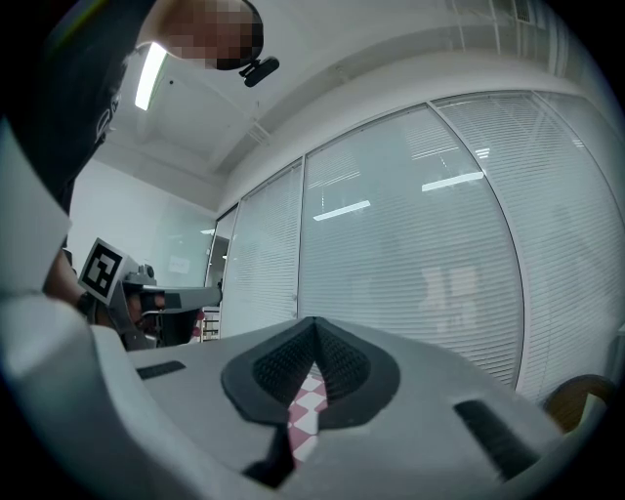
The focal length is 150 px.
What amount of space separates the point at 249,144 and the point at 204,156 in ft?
3.370

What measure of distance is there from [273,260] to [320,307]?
52.1 cm

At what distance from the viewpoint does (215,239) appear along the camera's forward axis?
91.99 inches

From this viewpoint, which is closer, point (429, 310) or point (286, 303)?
point (429, 310)

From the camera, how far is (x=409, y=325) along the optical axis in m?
0.488

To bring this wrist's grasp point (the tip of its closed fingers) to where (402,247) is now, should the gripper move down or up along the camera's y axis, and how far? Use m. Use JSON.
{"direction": "up", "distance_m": 0.045}

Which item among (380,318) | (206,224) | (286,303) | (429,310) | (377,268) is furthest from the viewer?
(206,224)

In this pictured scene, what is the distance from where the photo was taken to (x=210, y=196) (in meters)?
2.508

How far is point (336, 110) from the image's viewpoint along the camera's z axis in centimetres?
122.1

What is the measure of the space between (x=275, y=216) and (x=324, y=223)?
0.535 meters

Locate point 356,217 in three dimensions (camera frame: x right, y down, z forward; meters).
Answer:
(0.243, -0.156, 0.778)

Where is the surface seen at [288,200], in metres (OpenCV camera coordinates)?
(-0.202, -0.381, 1.206)

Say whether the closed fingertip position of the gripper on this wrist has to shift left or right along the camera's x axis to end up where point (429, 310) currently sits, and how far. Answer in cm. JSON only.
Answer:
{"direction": "right", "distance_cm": 46.4}

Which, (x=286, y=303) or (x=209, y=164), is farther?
(x=209, y=164)

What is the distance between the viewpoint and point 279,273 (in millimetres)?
1006

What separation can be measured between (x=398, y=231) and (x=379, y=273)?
215 mm

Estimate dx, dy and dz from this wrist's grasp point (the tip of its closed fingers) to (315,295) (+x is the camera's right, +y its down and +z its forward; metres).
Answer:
(0.026, 0.223, 0.685)

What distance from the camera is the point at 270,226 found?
1.256m

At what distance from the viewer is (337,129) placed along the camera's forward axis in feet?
3.628

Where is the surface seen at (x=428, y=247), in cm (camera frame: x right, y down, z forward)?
(48.7, 0.8, 52.7)

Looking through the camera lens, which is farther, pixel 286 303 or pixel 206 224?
pixel 206 224

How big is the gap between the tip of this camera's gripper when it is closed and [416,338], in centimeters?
63.1

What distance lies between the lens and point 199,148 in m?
2.145

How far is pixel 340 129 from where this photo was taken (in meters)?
1.086

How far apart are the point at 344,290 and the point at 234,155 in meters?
3.204

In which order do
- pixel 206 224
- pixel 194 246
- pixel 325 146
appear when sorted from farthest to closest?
pixel 206 224, pixel 194 246, pixel 325 146

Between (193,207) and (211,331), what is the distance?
83.72 inches
